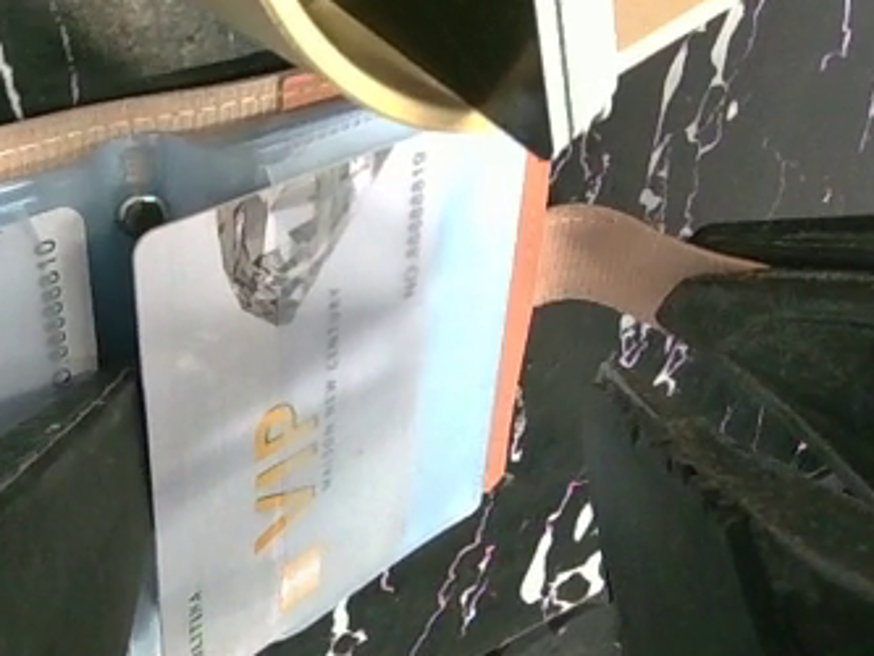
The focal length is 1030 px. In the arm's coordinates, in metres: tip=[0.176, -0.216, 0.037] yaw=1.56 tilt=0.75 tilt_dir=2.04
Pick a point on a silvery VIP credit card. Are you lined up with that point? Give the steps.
Silvery VIP credit card: pixel (297, 400)
Where the gripper would land if lowered straight down: (335, 354)
Error right in the picture: about -0.007 m
Error up in the picture: about -0.005 m
Picture right, in the arm's axes = (cos(yaw), sin(yaw)) = (cos(1.56), sin(1.56)) = (0.011, 1.000)
Picture up, in the arm's axes = (-sin(yaw), cos(yaw)) = (-1.000, 0.011)
Move = error right * picture right + error up * picture up = -0.007 * (0.011, 1.000) + (-0.005) * (-1.000, 0.011) = (0.005, -0.007) m
Goal = tip + move = (0.176, -0.216) + (0.005, -0.007) = (0.181, -0.223) m
Length of the move = sqrt(0.005^2 + (-0.007)^2) = 0.009 m
Lined up (within 0.02 m)? 0.009 < 0.02, so yes
